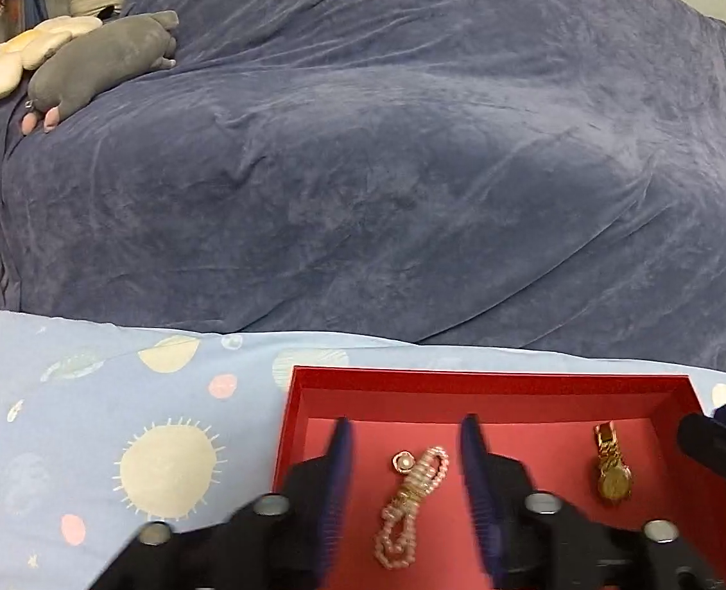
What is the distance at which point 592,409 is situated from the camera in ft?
0.679

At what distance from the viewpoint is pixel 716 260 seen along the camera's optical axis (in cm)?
57.9

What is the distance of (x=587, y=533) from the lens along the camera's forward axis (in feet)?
0.188

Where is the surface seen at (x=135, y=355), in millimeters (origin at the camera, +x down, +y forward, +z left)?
(38, 242, 159)

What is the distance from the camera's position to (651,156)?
0.602m

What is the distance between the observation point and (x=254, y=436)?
0.212 meters

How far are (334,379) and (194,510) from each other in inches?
4.21

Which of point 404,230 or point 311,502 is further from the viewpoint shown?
point 404,230

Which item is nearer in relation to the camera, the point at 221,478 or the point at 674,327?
the point at 221,478

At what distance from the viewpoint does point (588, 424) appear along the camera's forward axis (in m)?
0.215

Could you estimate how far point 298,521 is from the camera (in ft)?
0.247

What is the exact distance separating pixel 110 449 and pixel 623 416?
0.330 meters

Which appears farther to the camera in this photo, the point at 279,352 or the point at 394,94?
the point at 394,94

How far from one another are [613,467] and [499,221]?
484 millimetres

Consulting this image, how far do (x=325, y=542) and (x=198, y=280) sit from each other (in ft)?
2.424

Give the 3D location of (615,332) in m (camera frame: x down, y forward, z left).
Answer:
(0.066, 0.664, -0.492)

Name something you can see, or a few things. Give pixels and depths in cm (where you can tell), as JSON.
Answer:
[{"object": "pink bead bracelet", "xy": [409, 507]}, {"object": "red box", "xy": [678, 467], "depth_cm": 17.5}, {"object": "big blue blanket", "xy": [406, 124], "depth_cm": 58.6}, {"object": "blue cloth", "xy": [84, 433], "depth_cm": 20.0}, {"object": "gold watch", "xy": [612, 465], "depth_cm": 18.8}]

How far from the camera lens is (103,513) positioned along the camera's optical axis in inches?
6.55
